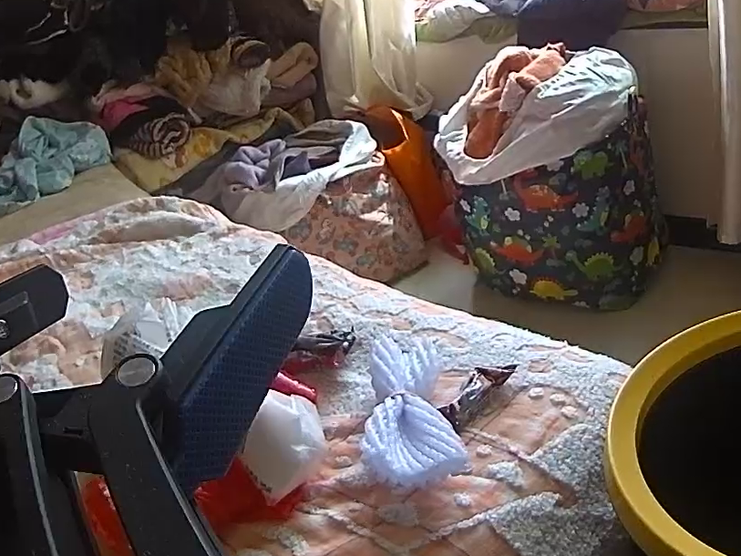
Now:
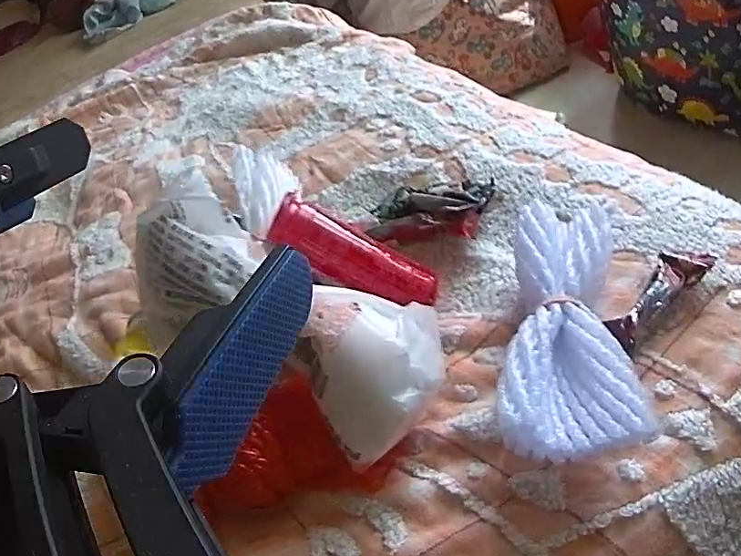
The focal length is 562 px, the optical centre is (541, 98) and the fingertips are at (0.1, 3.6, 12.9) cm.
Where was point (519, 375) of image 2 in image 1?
[376, 436]
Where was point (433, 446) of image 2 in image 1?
[322, 494]
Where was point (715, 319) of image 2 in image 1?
[519, 406]
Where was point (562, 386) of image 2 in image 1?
[406, 443]
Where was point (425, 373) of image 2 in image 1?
[312, 436]
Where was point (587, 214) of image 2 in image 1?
[422, 347]
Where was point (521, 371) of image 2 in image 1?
[377, 433]
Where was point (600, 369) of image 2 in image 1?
[427, 427]
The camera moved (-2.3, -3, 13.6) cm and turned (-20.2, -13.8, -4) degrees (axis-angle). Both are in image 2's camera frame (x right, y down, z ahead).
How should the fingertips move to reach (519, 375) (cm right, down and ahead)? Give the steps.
Match in image 1: (376, 436)
Lens distortion: too large to triangulate
Depth: about 20.5 cm
Right of the camera: about -0.9 cm
Down from the camera: about 11.1 cm
Offset = (right, down, depth) - fingertips = (-0.9, 11.1, 20.5) - (0.1, 3.6, 12.9) = (-1.0, 7.5, 7.6) cm
Between the fingers? no
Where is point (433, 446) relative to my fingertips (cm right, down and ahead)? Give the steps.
Match in image 1: (322, 494)
Lens distortion: too large to triangulate
Depth: about 20.9 cm
Right of the camera: about -4.7 cm
Down from the camera: about 15.3 cm
Offset = (right, down, depth) - fingertips = (-4.7, 15.3, 20.9) - (0.1, 3.6, 12.9) = (-4.8, 11.7, 8.0) cm
Between the fingers? no
